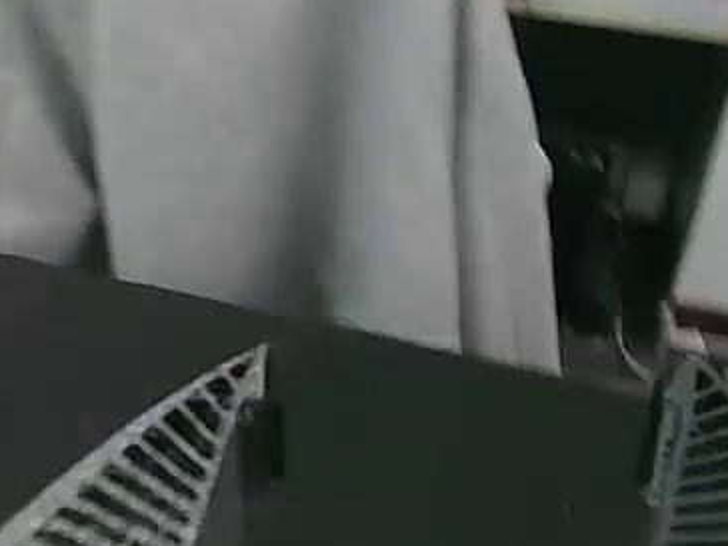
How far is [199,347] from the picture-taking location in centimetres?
50.8

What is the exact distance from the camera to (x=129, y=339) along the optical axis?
51.2cm

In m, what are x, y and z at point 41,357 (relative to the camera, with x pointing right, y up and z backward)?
(-0.175, -0.045, -0.495)

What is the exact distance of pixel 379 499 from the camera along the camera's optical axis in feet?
1.391

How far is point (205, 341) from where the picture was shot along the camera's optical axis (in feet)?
1.684

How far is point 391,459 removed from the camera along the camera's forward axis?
445 millimetres

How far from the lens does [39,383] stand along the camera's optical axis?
1.570 ft

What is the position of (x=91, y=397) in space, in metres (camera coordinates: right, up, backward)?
(-0.140, -0.064, -0.472)

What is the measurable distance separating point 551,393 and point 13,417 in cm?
27.5

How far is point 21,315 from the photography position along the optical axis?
0.525 metres

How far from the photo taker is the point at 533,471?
442mm

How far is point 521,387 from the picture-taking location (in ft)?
1.614

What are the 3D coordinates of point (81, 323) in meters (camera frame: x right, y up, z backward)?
(-0.162, -0.028, -0.522)
